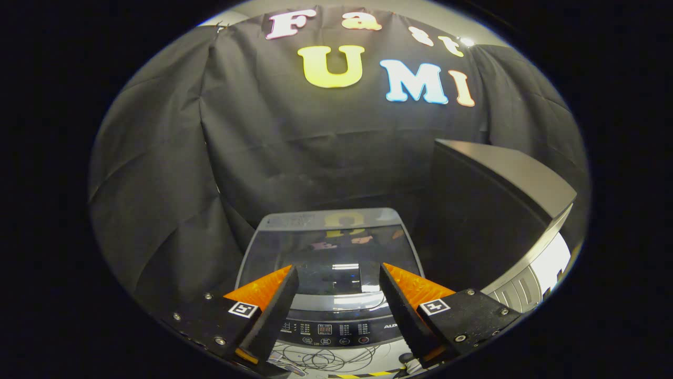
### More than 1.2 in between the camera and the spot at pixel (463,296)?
Yep.

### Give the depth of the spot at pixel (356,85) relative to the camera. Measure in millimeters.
657 mm.

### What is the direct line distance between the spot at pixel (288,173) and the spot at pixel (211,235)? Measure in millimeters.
514 mm.

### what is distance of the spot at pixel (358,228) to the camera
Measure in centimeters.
43.0 cm.

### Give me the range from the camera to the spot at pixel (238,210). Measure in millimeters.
799 mm.

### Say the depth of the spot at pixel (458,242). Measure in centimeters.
26.6 cm.

